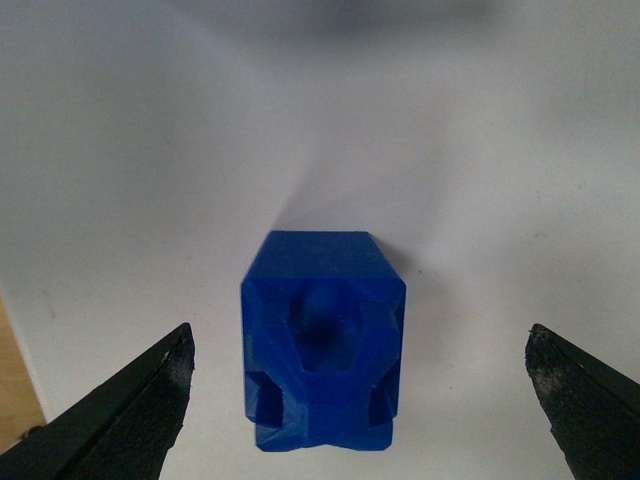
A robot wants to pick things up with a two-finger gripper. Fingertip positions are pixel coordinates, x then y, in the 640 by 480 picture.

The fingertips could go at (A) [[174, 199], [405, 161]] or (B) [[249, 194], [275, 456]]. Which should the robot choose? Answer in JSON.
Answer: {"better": "B", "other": "misses"}

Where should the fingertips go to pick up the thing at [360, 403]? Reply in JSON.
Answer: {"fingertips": [[209, 338], [437, 327]]}

